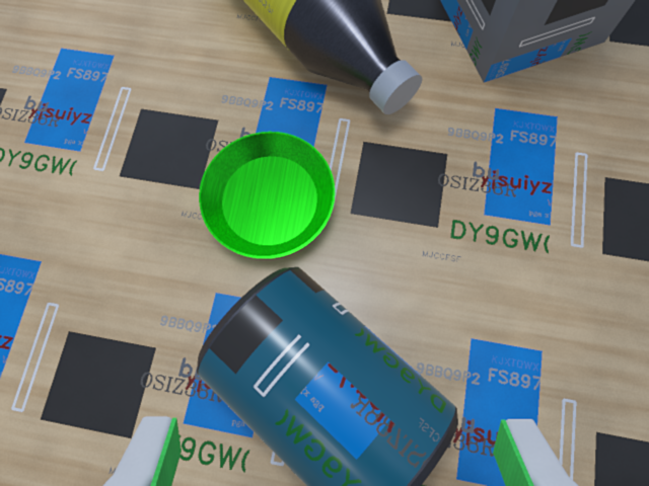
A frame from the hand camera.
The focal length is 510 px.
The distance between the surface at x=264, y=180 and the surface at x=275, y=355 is 135 mm.
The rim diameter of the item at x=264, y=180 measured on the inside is 80 mm.
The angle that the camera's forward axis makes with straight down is 17 deg.
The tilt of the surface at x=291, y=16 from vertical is 36 deg.
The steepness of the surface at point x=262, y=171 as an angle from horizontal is 0 deg.
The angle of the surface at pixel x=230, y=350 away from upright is 66 deg.
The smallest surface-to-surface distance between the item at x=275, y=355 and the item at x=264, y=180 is 18 mm.
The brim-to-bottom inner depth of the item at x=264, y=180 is 12 mm.
